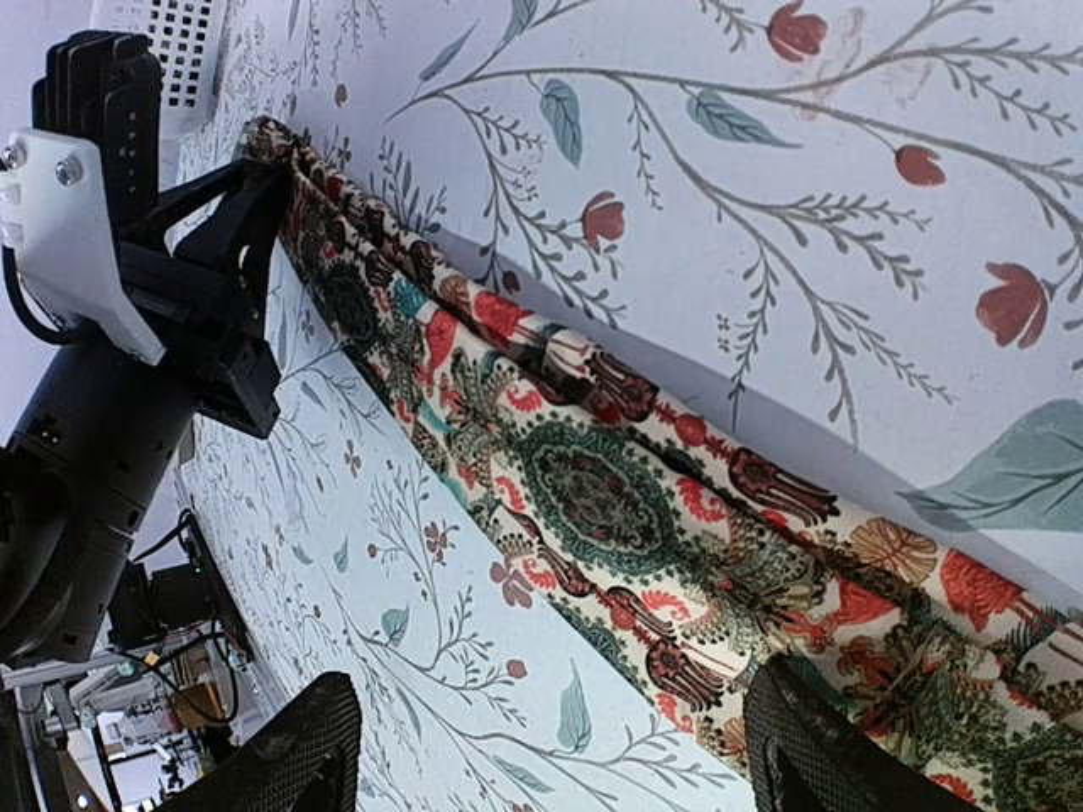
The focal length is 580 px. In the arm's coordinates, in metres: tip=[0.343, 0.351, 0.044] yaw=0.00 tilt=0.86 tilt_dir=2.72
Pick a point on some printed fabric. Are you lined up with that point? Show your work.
Printed fabric: at (689, 557)
Where the gripper would land if it went straight down: (638, 645)
Error right in the picture ≈ 0.013 m
Error up in the picture ≈ 0.024 m
Picture right, in the arm's axes = (cos(yaw), sin(yaw)) = (cos(0.00), sin(0.00)) = (1.000, 0.000)
Picture up, in the arm's axes = (-sin(yaw), cos(yaw)) = (0.000, 1.000)
Move = error right × picture right + error up × picture up = 0.013 × (1.000, 0.000) + 0.024 × (0.000, 1.000) = (0.013, 0.024) m
New position = tip + move = (0.343, 0.351) + (0.013, 0.024) = (0.356, 0.375) m
Distance to move = √(0.013² + 0.024²) = 0.027 m
Lined up (within 0.02 m)? 0.027 ≥ 0.02, so no
